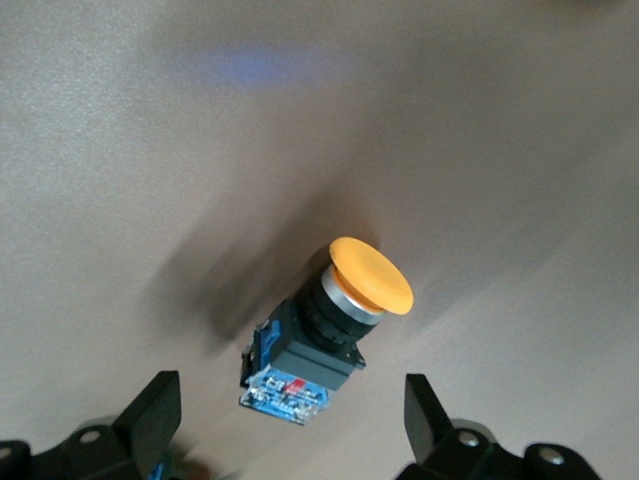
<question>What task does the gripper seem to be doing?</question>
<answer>It seems to be positioned over a push button, perhaps to pick it up.</answer>
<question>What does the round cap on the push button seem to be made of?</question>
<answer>It seems to be made of smooth plastic.</answer>
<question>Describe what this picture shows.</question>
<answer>A push button with a round yellow-orange cap, a black body and a blue part at its base lies on a plain greyish surface, with two black gripper fingers at the bottom edge.</answer>
<question>Which sits closer to the camera, the spot at [12, 208] or the spot at [569, 257], in this frame?</question>
<answer>The spot at [12, 208].</answer>
<question>Please give distance of the spot at [511, 188] from the yellow-capped button at pixel [335, 325]. [centimetres]</question>
<answer>9.6 centimetres.</answer>
<question>Tell me the distance between the camera and the spot at [403, 329]. [centimetres]</question>
<answer>18.9 centimetres.</answer>
<question>Looking at this photo, what's the depth of the yellow-capped button at pixel [335, 325] in centimetres?</question>
<answer>13.7 centimetres.</answer>
